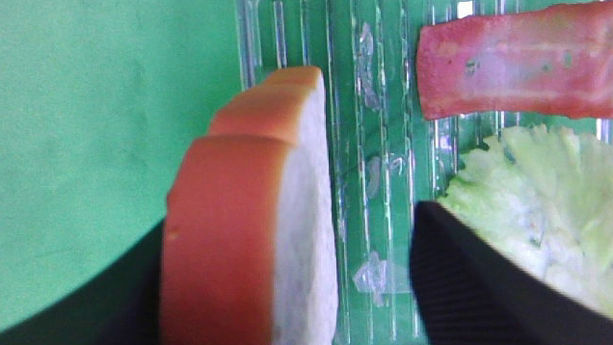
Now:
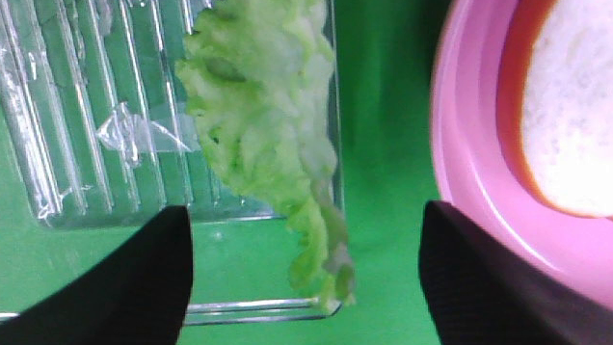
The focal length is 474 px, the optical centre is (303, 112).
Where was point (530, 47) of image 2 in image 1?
out of view
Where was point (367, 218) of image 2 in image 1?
hidden
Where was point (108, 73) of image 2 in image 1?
[366, 228]
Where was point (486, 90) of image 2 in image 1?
out of view
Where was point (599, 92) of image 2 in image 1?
out of view
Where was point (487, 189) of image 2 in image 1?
out of view
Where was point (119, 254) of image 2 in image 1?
on the gripper
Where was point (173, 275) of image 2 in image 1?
on the gripper
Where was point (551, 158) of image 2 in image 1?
out of view
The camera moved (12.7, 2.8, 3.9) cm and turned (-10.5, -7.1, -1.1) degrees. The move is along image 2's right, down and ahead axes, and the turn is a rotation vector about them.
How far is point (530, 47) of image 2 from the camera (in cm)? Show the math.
Match in image 1: out of view, so can't triangulate
Estimated depth ≈ 15.3 cm
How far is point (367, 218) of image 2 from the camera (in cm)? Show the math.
Match in image 1: hidden, so can't triangulate
Estimated depth ≈ 19.7 cm
